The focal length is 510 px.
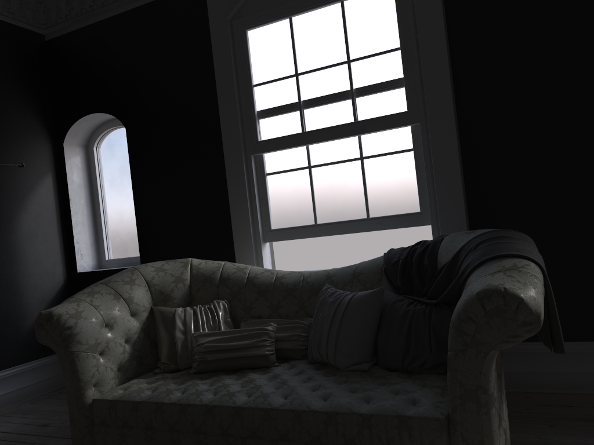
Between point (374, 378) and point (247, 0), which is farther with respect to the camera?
point (247, 0)

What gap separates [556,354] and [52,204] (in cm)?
461

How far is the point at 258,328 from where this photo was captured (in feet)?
10.4

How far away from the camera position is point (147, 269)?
362 centimetres

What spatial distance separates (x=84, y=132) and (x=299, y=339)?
352cm

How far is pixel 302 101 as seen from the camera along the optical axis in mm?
3984

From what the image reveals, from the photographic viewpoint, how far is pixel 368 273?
3.24 m

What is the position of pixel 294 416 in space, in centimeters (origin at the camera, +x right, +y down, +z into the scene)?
(-1, 85, 236)

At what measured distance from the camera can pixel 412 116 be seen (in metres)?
3.61

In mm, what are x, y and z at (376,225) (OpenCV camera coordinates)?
(587, -53, 3810)

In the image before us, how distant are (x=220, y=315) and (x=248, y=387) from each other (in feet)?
2.65

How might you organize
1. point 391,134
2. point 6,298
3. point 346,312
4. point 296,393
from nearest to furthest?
point 296,393 → point 346,312 → point 391,134 → point 6,298

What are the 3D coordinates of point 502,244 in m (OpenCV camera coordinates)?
(0.95, 0.05, 2.38)

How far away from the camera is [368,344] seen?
2.82 m

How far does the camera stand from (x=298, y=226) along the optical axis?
4086mm

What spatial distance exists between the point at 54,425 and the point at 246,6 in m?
3.58

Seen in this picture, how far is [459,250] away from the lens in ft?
8.75

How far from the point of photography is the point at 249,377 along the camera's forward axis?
2874 millimetres

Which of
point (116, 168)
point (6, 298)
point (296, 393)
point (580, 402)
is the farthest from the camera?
point (116, 168)

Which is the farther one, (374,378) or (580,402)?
(580,402)

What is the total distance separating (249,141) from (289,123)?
1.21 ft

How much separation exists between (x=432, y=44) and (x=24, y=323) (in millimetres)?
4195

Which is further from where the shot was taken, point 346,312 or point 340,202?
point 340,202
